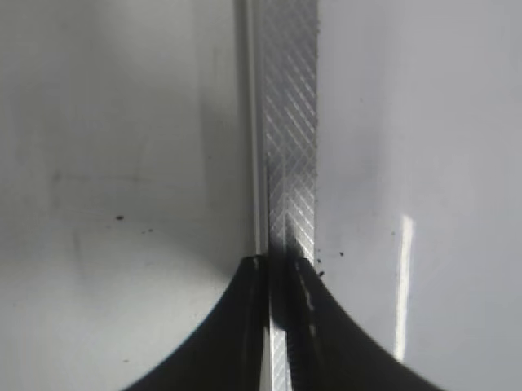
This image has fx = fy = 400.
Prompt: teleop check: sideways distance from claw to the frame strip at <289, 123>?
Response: 0.005 m right

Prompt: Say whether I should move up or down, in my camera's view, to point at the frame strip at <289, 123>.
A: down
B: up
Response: B

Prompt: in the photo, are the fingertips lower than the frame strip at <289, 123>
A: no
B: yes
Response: B

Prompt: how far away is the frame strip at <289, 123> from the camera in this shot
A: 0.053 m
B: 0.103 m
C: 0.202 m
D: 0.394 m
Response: B

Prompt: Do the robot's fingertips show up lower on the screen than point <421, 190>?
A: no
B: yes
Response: B

